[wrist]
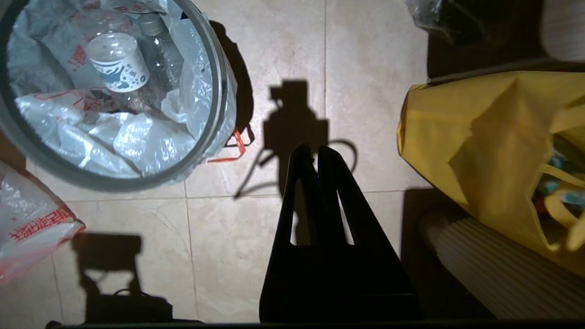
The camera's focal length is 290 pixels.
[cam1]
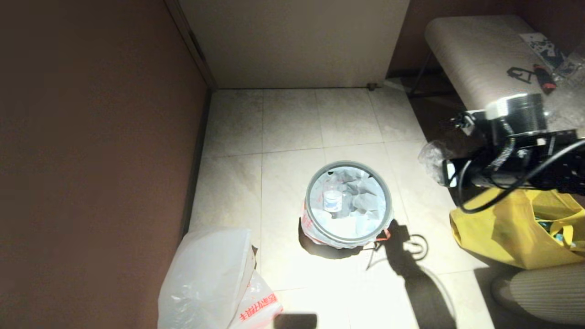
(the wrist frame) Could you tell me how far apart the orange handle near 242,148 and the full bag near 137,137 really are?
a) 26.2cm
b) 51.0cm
a)
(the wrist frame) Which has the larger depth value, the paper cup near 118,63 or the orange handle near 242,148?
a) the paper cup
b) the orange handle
b)
